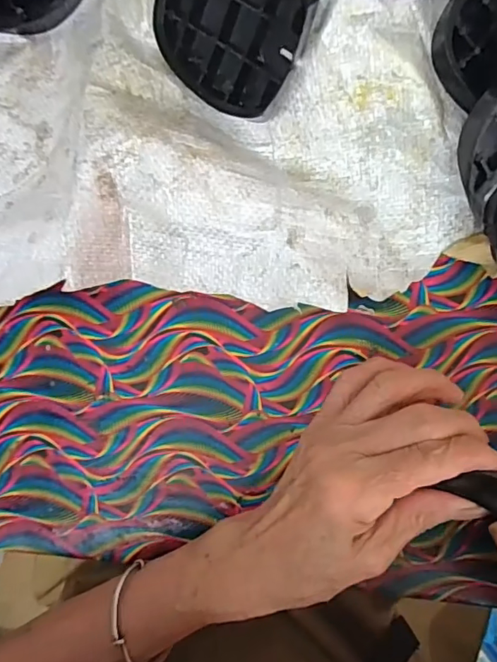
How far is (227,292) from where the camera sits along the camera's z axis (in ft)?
1.059

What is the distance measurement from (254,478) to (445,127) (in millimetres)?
249

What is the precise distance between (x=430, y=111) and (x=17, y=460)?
13.50 inches

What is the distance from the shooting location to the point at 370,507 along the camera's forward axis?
205 millimetres

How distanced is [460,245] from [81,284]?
0.785ft

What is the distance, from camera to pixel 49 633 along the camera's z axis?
0.934 ft

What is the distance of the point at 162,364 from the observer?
337mm

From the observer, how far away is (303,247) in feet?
1.007

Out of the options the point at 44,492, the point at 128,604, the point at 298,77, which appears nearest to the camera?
the point at 128,604

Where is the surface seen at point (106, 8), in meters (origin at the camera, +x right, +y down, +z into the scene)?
(-0.091, -0.211, 0.357)

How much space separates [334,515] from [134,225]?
8.77 inches

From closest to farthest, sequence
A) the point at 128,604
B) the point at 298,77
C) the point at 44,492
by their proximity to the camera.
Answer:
the point at 128,604
the point at 298,77
the point at 44,492

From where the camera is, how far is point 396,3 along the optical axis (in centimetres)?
28.5

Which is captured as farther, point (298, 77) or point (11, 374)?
point (11, 374)

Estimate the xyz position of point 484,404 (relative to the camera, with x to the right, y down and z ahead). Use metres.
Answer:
(0.153, 0.049, 0.304)

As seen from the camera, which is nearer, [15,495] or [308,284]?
[308,284]

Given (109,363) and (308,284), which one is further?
(109,363)

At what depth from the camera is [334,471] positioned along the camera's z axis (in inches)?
8.35

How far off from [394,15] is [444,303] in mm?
168

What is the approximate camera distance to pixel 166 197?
31.9 centimetres

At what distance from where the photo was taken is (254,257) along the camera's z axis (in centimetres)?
31.6

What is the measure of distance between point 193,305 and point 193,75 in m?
0.151

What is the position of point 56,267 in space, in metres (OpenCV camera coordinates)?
(-0.116, -0.036, 0.321)
